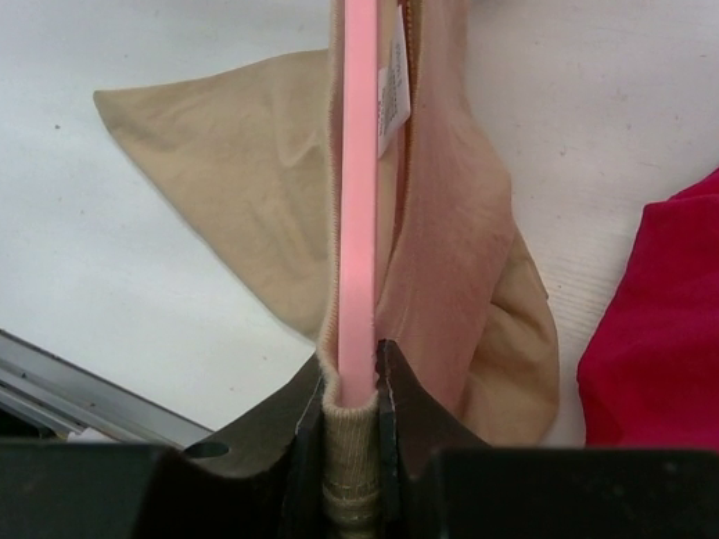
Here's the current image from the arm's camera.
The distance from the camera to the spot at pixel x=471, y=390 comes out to 354 mm.
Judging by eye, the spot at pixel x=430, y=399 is 99 mm from the camera.
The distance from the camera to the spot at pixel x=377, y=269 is 109 mm.
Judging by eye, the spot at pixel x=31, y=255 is 546 mm from the camera.
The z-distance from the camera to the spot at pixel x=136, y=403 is 475 mm.
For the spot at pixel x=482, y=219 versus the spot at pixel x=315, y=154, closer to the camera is the spot at pixel x=482, y=219.
